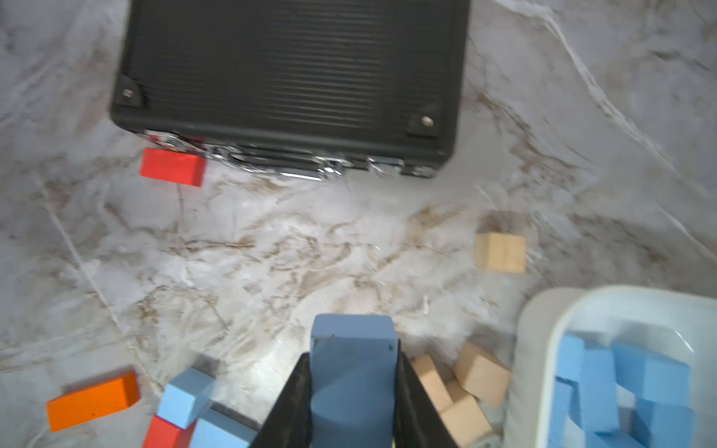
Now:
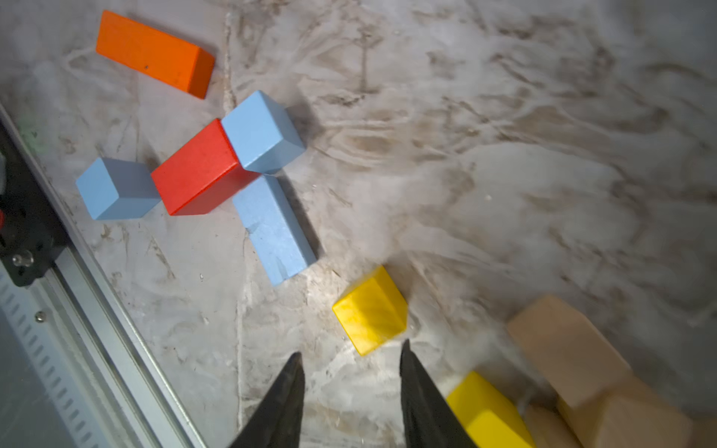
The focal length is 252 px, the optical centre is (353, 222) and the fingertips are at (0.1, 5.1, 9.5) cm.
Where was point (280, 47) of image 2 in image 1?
[169, 337]
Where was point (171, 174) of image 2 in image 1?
out of view
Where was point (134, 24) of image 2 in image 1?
[71, 395]
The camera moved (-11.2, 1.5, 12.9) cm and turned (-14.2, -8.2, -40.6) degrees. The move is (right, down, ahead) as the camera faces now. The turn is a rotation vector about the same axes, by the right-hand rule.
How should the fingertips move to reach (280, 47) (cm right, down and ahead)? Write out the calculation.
Same point in image 1: (169, 337)
Lens distortion: small, but non-square pixels can throw off triangulation
Estimated depth ≈ 16.4 cm
Right of the camera ≈ -4.8 cm
Down from the camera ≈ -10.7 cm
Offset = (right, down, depth) - fingertips = (-4.8, -10.7, 16.4) - (0.1, 5.1, 9.5) = (-4.9, -15.8, 6.9) cm
Would closing now pinch that exact spot? no
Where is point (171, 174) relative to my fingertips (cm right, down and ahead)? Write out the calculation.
Same point in image 1: out of view, so can't triangulate
Estimated depth ≈ 15.4 cm
Right of the camera ≈ -11.2 cm
Down from the camera ≈ -2.8 cm
Offset = (right, down, depth) - fingertips = (-11.2, -2.8, 15.4) - (0.1, 5.1, 9.5) = (-11.3, -7.9, 5.9) cm
Would closing now pinch that exact spot? no
